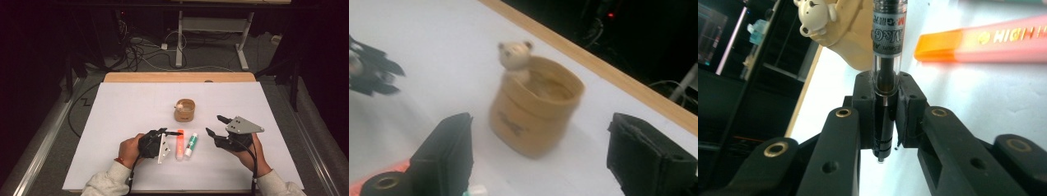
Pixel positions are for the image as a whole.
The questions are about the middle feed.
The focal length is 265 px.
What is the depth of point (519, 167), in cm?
26.4
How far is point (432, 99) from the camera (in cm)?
31.0
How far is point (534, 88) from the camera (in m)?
0.277
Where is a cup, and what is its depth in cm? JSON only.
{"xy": [536, 110], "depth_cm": 23.2}
